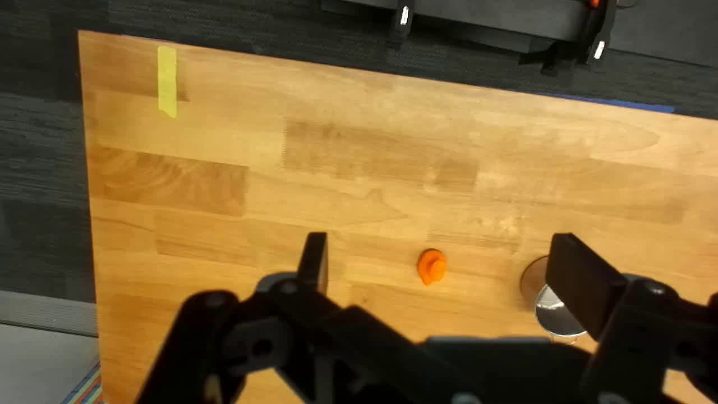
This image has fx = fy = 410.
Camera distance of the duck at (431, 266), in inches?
I'd say 23.2 inches.
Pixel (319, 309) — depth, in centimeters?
Somewhere near 10.4 centimeters.
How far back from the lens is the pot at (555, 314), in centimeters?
The pot at (555, 314) sits about 60.4 centimeters away.
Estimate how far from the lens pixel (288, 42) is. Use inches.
51.2 inches from the camera.
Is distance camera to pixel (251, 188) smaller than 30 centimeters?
no
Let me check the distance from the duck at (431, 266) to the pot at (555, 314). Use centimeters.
They're about 19.9 centimeters apart.
